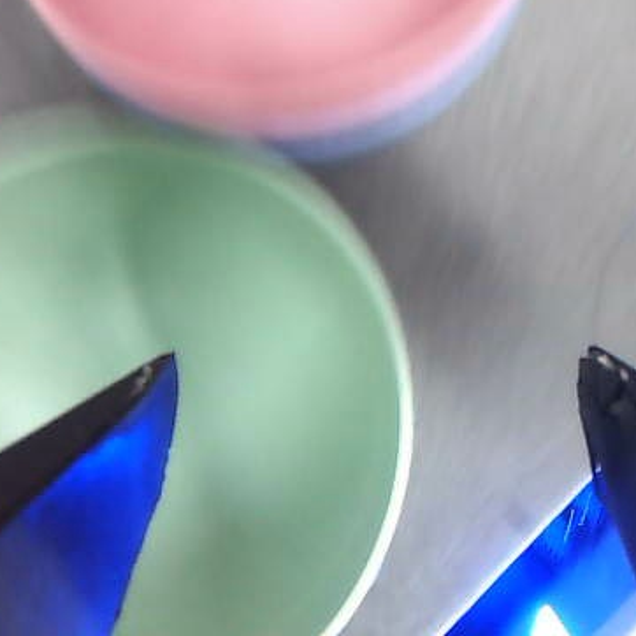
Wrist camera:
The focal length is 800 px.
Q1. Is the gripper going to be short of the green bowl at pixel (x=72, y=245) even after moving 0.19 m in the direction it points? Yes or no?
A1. No.

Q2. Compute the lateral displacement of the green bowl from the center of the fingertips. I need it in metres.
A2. 0.092 m to the left.

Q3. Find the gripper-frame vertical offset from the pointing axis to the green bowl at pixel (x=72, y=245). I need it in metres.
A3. 0.021 m down.

